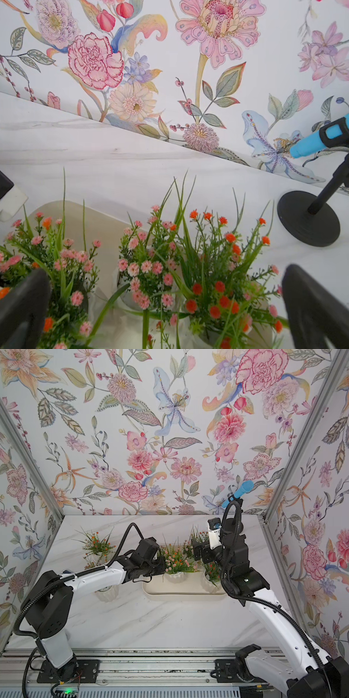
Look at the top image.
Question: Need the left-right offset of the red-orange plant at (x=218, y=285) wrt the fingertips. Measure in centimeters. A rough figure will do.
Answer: 5 cm right

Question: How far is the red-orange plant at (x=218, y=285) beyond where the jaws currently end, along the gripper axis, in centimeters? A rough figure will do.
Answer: approx. 8 cm

